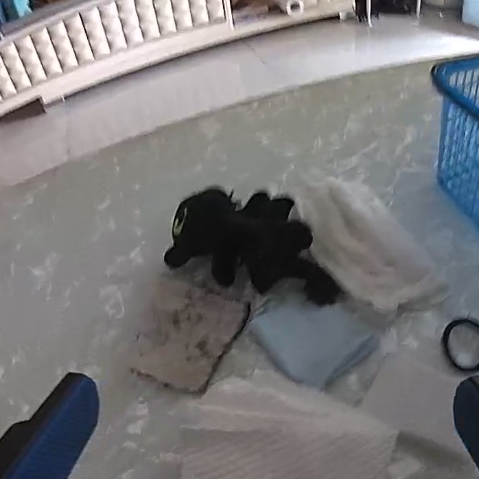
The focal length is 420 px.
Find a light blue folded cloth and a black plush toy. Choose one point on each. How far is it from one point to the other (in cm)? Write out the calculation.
Light blue folded cloth: at (310, 342), depth ≈ 32.1 cm
Black plush toy: at (246, 239), depth ≈ 34.0 cm
Offset across the image ≈ 9.4 cm
Depth offset = 34.0 - 32.1 = 1.9 cm
Straight-line distance = √(offset across the image² + depth offset²) = √(9.4² + 1.9²) = 9.6 cm
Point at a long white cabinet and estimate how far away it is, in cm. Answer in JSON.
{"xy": [143, 12], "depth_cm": 130.8}
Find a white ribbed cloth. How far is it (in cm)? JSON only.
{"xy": [286, 466], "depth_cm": 23.4}
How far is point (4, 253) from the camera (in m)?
0.412
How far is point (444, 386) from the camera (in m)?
0.278
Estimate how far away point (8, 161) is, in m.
1.248
